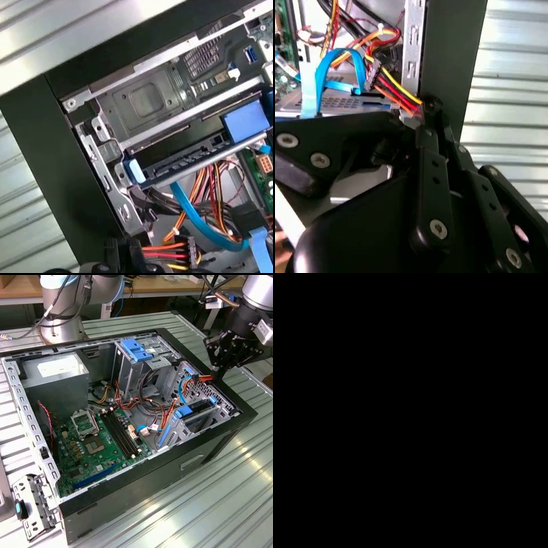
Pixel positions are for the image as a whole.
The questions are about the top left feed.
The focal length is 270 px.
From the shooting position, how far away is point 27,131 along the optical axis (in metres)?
0.165

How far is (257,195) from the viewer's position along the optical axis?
0.348m

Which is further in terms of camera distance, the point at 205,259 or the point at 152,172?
the point at 205,259

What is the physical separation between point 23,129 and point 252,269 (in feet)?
0.923

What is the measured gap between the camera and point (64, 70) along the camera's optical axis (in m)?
0.164

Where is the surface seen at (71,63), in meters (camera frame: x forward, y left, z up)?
(0.164, 0.040, 0.045)

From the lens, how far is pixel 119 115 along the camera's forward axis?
0.339 metres

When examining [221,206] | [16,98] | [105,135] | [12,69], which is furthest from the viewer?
[12,69]

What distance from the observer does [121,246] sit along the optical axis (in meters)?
0.142

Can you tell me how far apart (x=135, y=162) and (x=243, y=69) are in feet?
0.372

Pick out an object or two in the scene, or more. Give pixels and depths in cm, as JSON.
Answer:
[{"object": "disk", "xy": [195, 158], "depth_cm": 19.9}]

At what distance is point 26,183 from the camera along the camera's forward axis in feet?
1.107

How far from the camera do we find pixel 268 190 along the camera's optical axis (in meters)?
0.341

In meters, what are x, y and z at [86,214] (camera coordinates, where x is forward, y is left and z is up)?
(0.169, 0.032, -0.050)

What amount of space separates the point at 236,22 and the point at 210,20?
20 mm

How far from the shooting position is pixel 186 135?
19.3 cm

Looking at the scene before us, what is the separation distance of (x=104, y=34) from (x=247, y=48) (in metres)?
0.195

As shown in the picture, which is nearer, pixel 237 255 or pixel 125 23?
pixel 237 255
